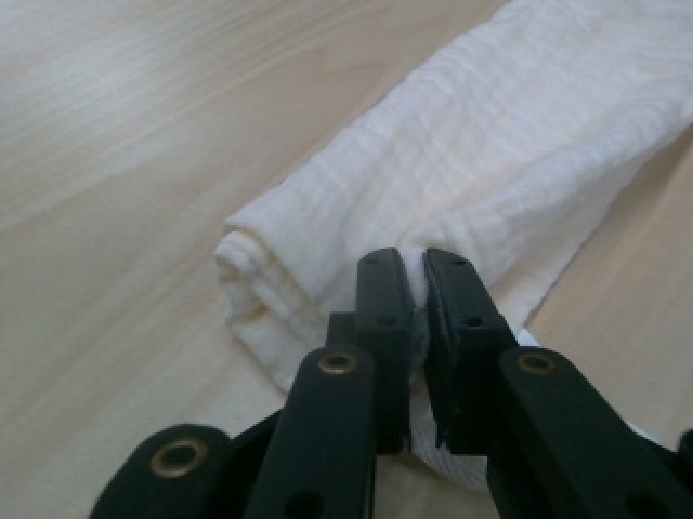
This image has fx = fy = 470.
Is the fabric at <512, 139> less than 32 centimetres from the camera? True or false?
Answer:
True
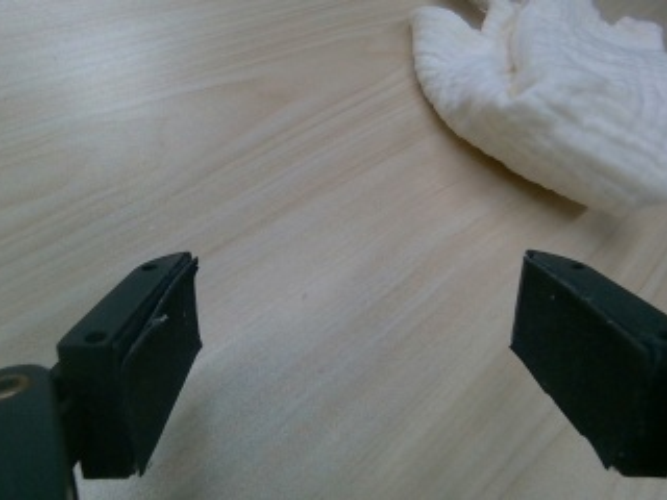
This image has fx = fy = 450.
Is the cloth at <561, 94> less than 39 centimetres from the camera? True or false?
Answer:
True
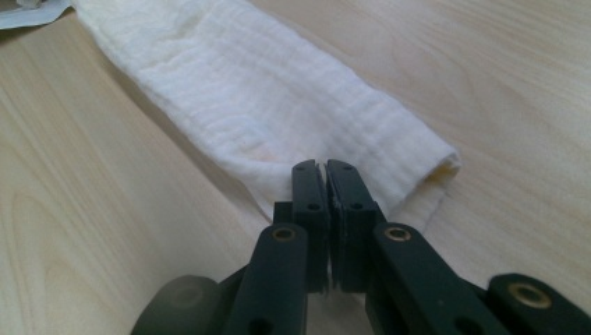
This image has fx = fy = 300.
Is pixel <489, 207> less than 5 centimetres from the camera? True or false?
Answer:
False
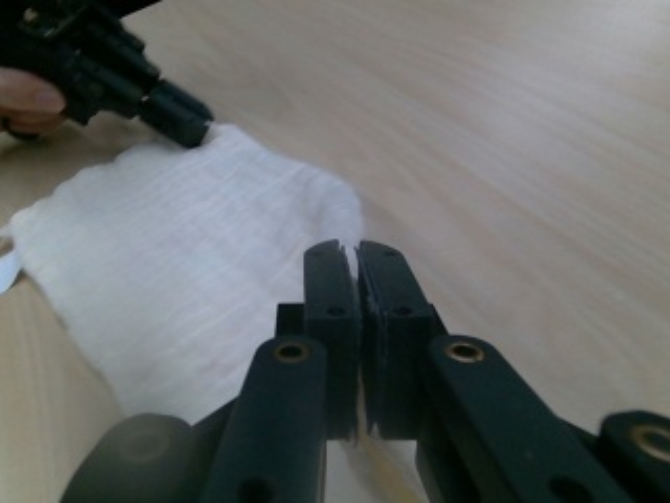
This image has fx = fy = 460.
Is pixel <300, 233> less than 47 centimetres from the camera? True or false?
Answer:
True
